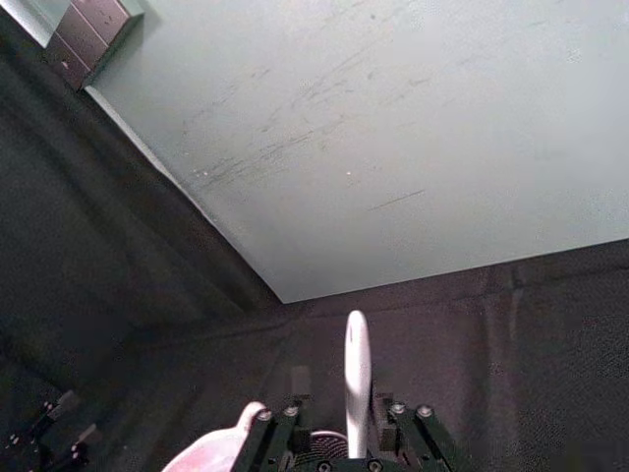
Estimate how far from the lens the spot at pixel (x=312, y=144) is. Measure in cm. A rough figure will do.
Roughly 74cm.
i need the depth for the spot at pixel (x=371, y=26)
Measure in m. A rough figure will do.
0.56m or so.
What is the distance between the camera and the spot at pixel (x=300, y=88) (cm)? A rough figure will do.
Approximately 67cm.
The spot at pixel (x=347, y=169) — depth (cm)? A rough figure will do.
Close to 76cm.
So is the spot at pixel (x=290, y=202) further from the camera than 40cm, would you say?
yes
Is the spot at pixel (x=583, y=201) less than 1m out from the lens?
yes
